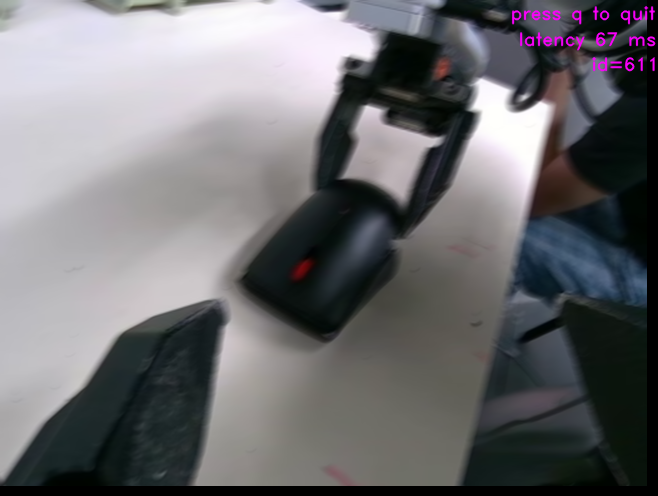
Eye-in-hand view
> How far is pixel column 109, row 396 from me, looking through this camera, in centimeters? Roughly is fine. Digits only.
6
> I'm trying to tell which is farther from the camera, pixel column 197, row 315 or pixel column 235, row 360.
pixel column 235, row 360
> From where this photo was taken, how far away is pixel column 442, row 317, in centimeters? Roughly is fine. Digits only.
27
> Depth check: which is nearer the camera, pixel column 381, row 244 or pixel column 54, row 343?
pixel column 54, row 343
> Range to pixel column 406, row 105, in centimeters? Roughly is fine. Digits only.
29
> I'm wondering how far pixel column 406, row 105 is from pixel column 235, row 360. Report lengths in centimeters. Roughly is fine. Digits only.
17
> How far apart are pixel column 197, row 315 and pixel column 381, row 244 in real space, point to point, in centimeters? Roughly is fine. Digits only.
18
